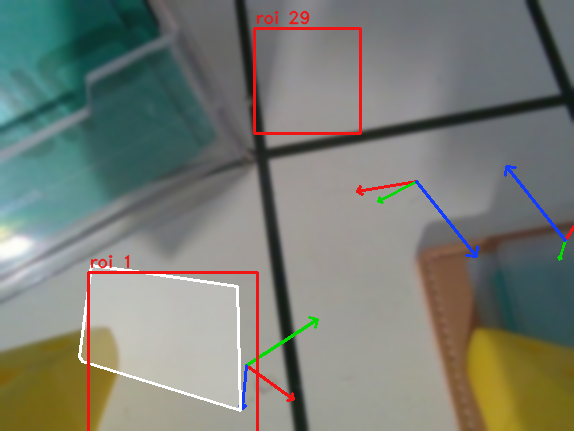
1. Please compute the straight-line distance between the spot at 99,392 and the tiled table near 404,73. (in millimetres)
131 millimetres
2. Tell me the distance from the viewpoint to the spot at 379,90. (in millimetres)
119 millimetres
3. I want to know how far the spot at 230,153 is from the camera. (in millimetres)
116 millimetres
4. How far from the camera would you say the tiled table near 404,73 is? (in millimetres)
120 millimetres
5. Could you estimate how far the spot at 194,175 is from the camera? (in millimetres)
115 millimetres
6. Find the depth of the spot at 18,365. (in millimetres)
71 millimetres
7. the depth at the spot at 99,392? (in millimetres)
88 millimetres
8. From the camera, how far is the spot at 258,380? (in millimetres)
102 millimetres
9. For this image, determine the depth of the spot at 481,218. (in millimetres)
106 millimetres
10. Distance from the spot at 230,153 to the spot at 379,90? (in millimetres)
54 millimetres
